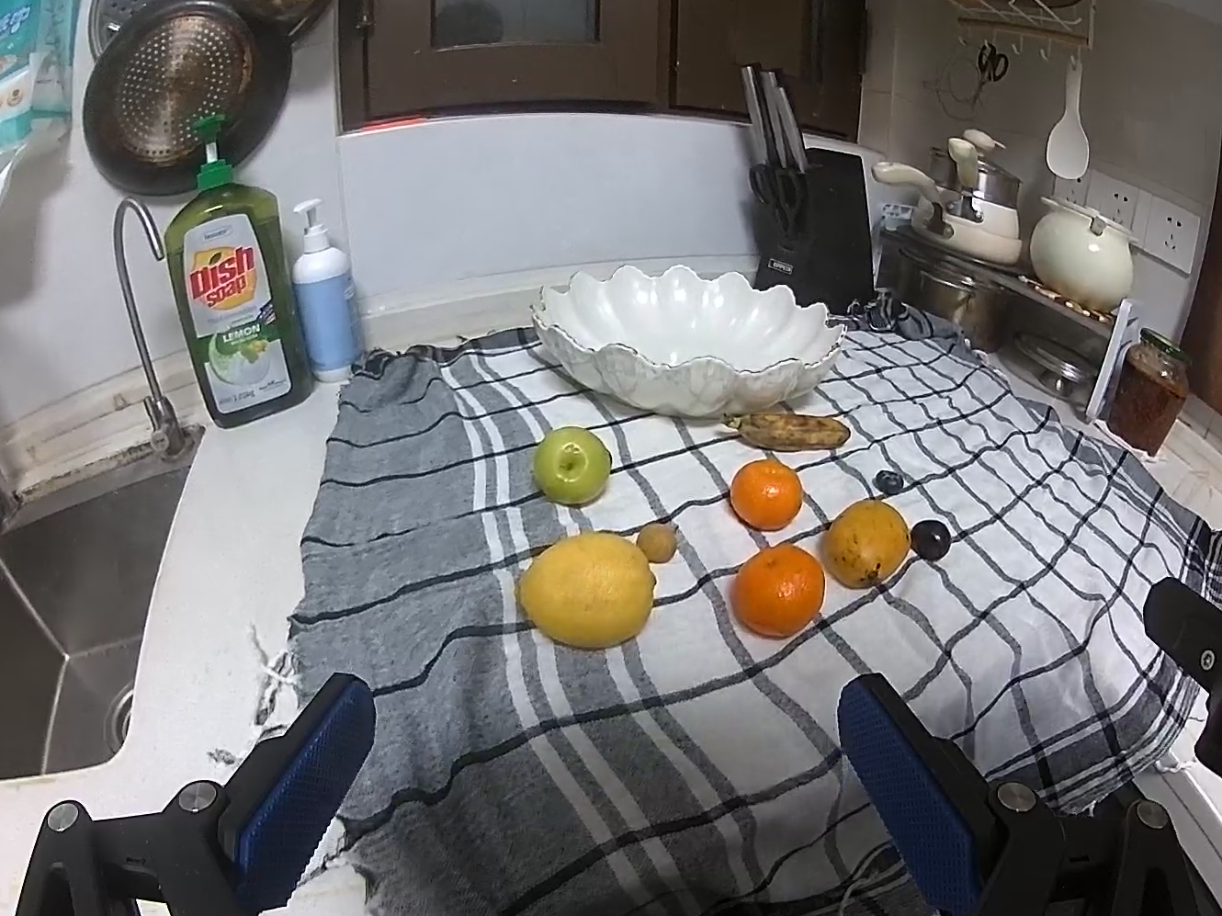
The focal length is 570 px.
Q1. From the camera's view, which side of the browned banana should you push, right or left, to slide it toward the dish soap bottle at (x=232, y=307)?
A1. Right.

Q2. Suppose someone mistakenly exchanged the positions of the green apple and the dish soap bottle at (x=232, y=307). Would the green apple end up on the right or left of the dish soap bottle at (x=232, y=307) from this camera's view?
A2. Left.

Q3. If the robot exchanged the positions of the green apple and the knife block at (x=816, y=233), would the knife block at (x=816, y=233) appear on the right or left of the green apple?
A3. Left.

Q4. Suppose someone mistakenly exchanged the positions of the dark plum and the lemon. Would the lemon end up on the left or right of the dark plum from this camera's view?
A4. Right.

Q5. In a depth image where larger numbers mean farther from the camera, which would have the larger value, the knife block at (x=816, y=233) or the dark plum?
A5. The knife block.

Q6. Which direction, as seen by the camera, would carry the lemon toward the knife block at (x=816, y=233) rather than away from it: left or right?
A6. Right.

